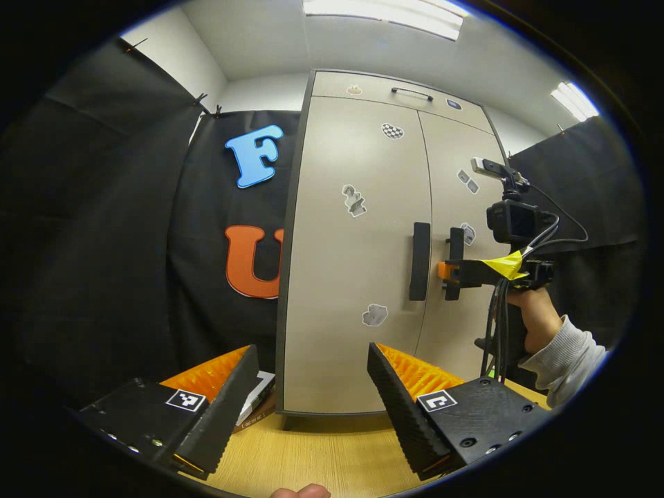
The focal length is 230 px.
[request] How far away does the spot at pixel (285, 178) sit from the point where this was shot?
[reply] 847 millimeters
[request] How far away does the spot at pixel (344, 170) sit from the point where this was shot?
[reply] 375 millimeters
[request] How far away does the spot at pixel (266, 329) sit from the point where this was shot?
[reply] 765 millimeters
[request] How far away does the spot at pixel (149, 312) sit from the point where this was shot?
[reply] 544 millimeters
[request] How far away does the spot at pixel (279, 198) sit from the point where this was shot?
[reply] 836 millimeters
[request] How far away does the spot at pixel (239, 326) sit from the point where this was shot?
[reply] 755 millimeters
